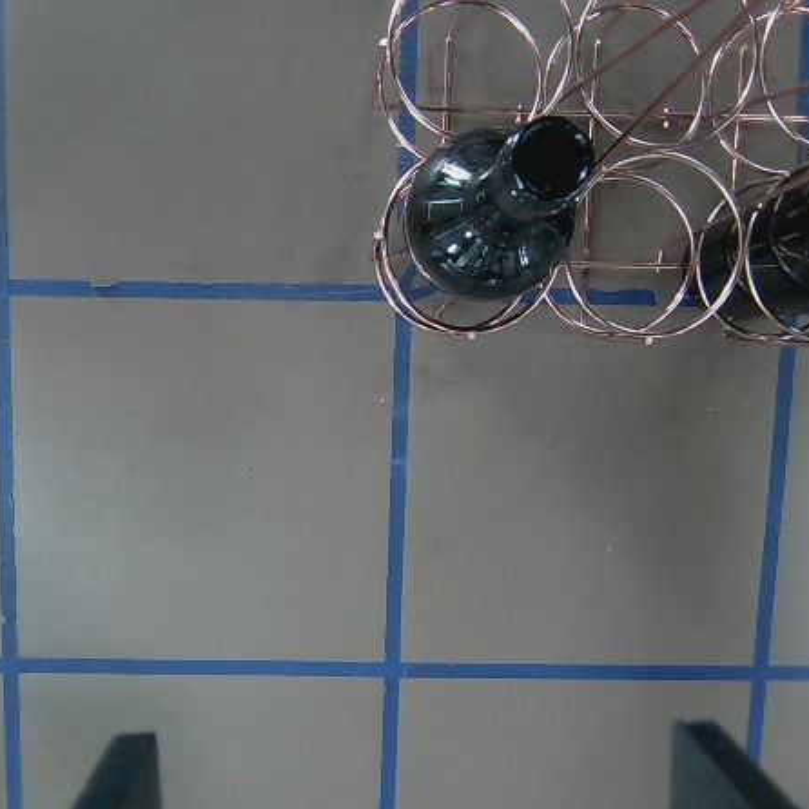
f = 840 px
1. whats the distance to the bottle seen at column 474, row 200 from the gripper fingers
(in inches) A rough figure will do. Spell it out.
Nine inches
